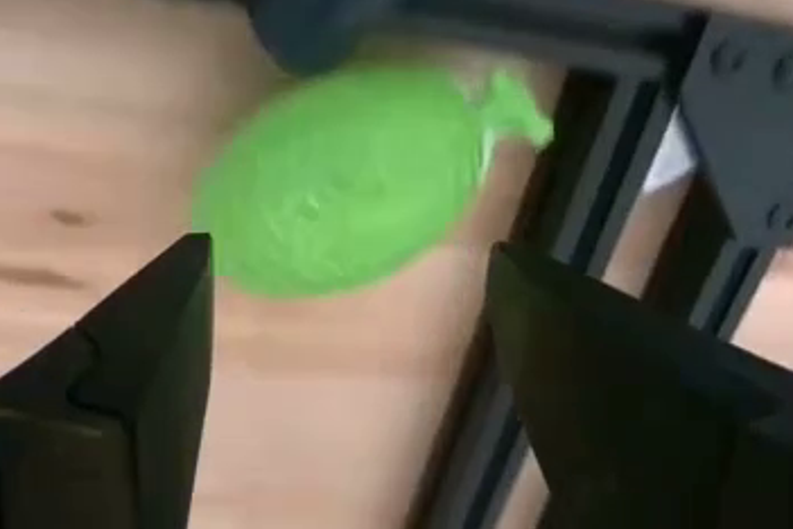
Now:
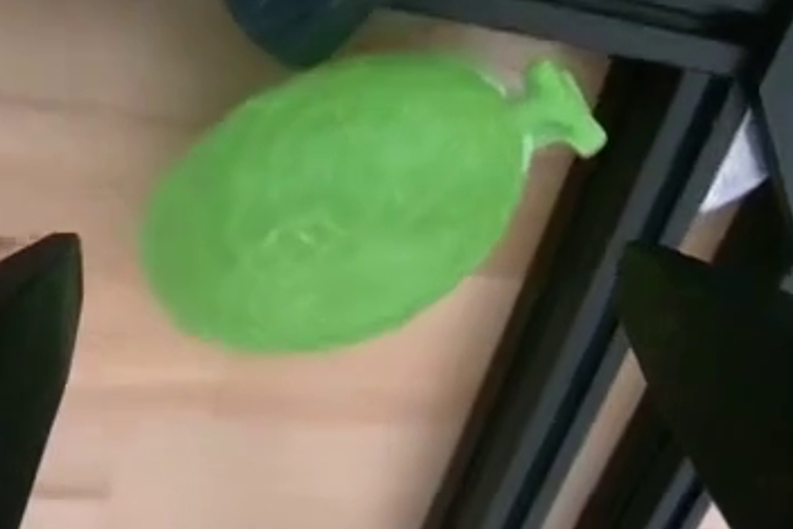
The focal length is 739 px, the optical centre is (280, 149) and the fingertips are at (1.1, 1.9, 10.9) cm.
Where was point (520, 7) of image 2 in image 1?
[484, 31]
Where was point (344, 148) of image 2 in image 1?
[343, 142]
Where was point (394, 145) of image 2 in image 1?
[381, 139]
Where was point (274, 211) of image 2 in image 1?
[291, 187]
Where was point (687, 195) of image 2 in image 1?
[629, 179]
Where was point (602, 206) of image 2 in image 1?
[562, 187]
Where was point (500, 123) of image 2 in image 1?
[464, 121]
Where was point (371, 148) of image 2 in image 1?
[364, 141]
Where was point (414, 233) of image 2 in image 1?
[396, 203]
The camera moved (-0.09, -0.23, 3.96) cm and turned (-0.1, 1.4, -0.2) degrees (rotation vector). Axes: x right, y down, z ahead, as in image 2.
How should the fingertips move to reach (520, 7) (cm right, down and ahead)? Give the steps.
Match in image 1: (484, 31)
Lens distortion: small
Without the rotation = (484, 31) rotated by (0.1, -1.4, 0.2) degrees = (465, 31)
Parallax in x = 465 - 520 = -55 px
Pixels from centre = 465 - 280 = 185 px
Depth = (focal length * move right - pixels from centre * move ahead) / parallax = (739 * (-0.09) - 185 * 3.96) / (-55) = (-66.51 - 732.6) / (-55) = -799.11 / (-55) = 14.5 cm
Right of the camera = (x - centre x) * depth / focal length = (520 - 280) * 14.5 / 739 = 4.7 cm
Down from the camera = (y - centre y) * depth / focal length = (7 - 149) * 14.5 / 739 = -2.8 cm
From the fingertips = (right, down, depth) - fingertips = (4.7, -2.8, 14.5) - (1.1, 1.9, 10.9) = (3.6, -4.7, 3.6) cm
Between the fingers? no
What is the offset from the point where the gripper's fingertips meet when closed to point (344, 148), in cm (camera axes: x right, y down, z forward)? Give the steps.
Match in image 1: (343, 142)
Lens distortion: small
Without the rotation = (343, 142) rotated by (0.1, -1.4, 0.2) degrees = (325, 141)
Parallax in x = 325 - 344 = -19 px
Pixels from centre = 325 - 280 = 45 px
Depth = (focal length * move right - pixels from centre * move ahead) / parallax = (739 * (-0.09) - 45 * 3.96) / (-19) = (-66.51 - 178.2) / (-19) = -244.71 / (-19) = 12.9 cm
Right of the camera = (x - centre x) * depth / focal length = (344 - 280) * 12.9 / 739 = 1.1 cm
Down from the camera = (y - centre y) * depth / focal length = (148 - 149) * 12.9 / 739 = 0.0 cm
From the fingertips = (right, down, depth) - fingertips = (1.1, 0.0, 12.9) - (1.1, 1.9, 10.9) = (0.0, -1.9, 2.0) cm
Between the fingers? no
